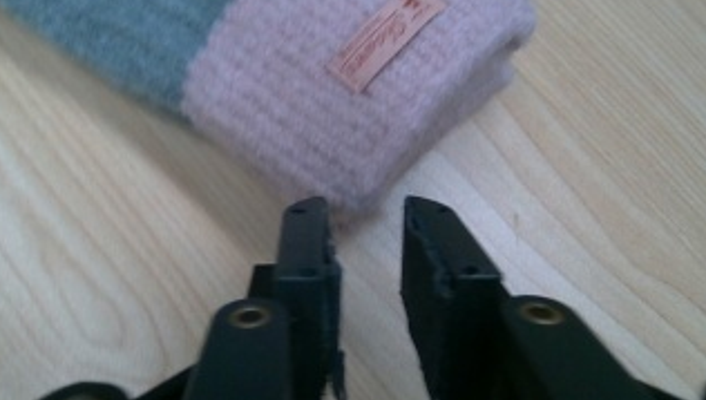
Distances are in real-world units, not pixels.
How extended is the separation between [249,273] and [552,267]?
0.297 ft

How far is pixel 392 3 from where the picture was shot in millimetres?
111

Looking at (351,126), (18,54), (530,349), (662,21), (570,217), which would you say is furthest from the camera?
(662,21)

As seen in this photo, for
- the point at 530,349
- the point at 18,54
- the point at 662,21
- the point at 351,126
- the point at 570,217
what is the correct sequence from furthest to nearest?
1. the point at 662,21
2. the point at 570,217
3. the point at 18,54
4. the point at 351,126
5. the point at 530,349

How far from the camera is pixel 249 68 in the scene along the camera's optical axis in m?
0.107

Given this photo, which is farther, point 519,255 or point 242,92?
point 519,255

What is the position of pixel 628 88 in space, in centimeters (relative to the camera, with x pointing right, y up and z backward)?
(9.5, 3.9, -17.4)

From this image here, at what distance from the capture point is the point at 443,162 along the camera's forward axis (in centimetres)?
15.0

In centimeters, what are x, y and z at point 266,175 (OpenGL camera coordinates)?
(-1.9, 0.6, -10.8)

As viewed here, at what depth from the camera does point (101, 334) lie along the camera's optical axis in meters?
0.115

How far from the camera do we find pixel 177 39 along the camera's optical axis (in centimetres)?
11.3

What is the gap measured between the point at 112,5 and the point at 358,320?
0.334 ft

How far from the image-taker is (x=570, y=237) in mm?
154

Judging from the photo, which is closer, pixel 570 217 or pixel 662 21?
pixel 570 217

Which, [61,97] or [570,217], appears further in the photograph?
[570,217]

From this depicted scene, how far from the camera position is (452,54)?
0.110 meters

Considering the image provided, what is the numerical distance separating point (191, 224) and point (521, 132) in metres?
0.106

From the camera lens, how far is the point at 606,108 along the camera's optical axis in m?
0.169

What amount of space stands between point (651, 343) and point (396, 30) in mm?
122

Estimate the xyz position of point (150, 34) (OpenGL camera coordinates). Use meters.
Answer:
(-0.048, 0.040, -0.113)

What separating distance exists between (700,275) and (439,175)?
9.2 centimetres

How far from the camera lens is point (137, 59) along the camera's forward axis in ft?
0.369

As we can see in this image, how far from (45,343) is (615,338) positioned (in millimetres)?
157
